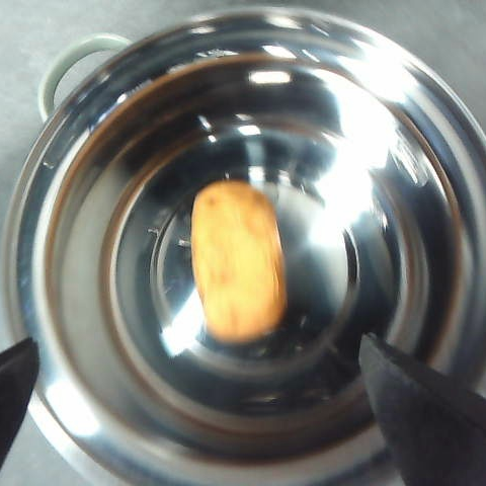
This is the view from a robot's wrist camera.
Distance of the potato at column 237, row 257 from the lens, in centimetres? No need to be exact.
25

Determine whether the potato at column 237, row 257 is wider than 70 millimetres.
No.

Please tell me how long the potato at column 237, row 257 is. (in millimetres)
92

